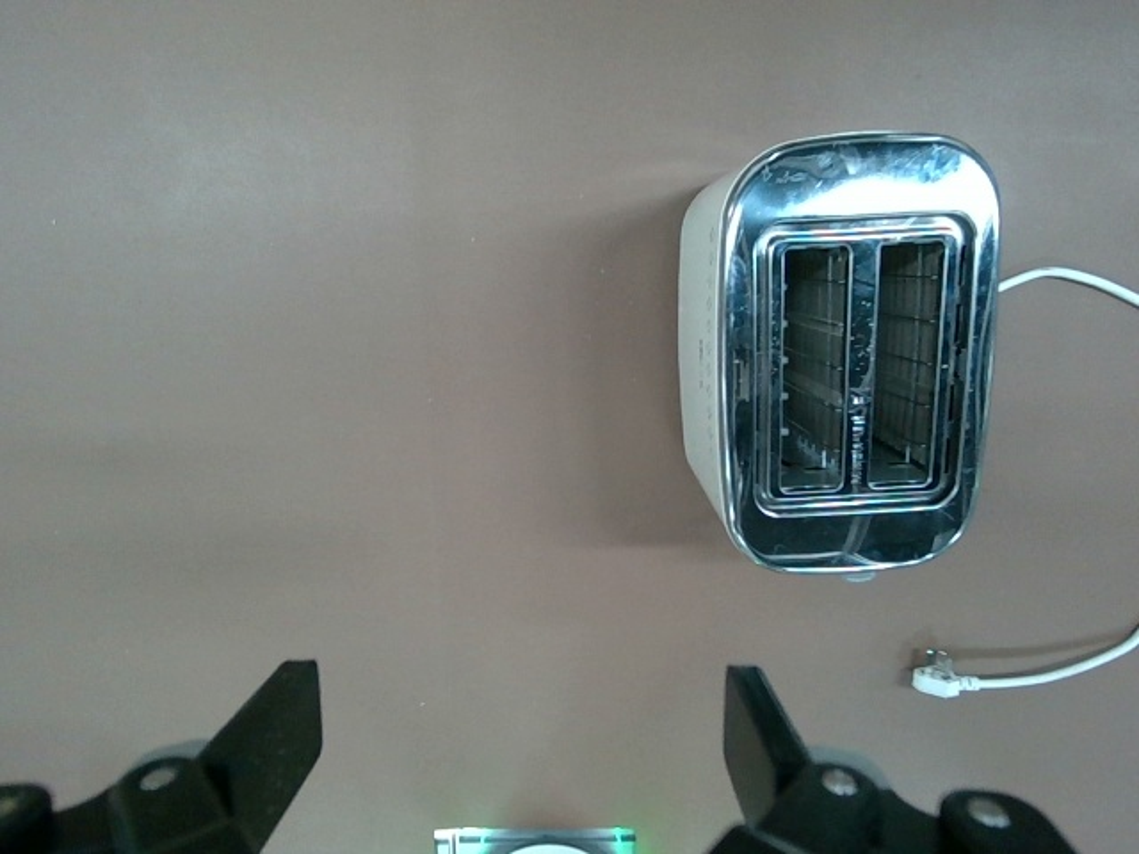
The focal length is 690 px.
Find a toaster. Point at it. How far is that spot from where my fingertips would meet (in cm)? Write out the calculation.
Where the fingertips would meet: pixel (528, 680), depth ≈ 16.4 cm
Toaster: pixel (858, 353), depth ≈ 38.2 cm
Ahead = object depth - fingertip depth = 38.2 - 16.4 = 21.8 cm
Right of the fingertips ≈ 16.9 cm
Down from the fingertips ≈ -10.3 cm
Total distance = √(ahead² + right² + down²) = √(21.8² + 16.9² + (-10.3)²) = 29.4 cm
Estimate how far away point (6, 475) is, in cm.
57.9
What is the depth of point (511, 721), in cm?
64.2
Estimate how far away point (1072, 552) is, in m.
0.606
